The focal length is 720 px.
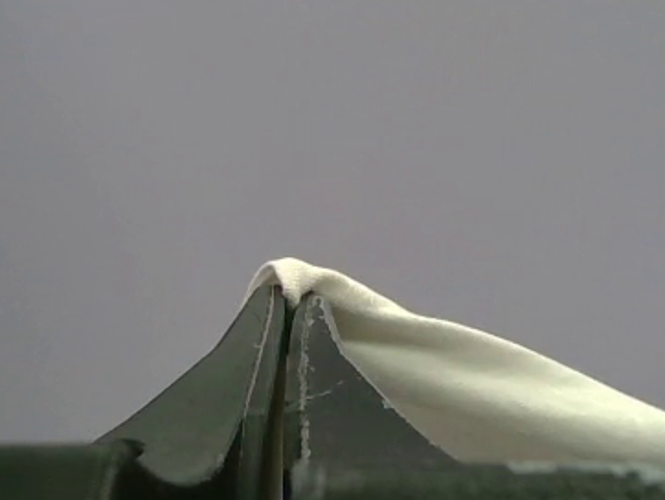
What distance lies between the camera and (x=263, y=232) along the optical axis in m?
0.803

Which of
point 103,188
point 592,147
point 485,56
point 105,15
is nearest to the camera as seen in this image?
point 105,15

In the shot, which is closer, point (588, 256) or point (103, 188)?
point (103, 188)

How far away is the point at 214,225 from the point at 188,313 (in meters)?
0.107

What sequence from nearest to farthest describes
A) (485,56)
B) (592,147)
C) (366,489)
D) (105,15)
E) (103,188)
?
(366,489) → (105,15) → (103,188) → (485,56) → (592,147)

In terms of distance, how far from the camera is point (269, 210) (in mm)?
797

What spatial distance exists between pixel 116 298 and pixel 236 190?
6.95 inches

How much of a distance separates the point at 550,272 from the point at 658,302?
0.607 feet

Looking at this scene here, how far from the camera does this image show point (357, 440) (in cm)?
7.7

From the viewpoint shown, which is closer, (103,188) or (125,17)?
(125,17)

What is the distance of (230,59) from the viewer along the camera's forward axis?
73.2 centimetres

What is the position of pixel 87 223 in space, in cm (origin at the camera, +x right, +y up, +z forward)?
(-25.8, 2.8, 75.3)

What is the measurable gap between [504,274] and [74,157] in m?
0.527

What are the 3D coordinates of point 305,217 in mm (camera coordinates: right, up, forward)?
(-30, 37, 810)

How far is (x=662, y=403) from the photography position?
3.440 feet

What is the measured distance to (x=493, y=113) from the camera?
83.0cm

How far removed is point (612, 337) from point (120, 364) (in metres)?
0.642

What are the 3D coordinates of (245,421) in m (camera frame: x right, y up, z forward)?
(-0.010, -0.019, 0.084)

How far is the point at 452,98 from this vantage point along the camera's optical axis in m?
0.810

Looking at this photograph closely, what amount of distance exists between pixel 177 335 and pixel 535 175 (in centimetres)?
46.6

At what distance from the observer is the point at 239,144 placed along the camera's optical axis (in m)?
0.763

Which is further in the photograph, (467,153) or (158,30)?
(467,153)

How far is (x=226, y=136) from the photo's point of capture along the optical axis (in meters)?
0.757
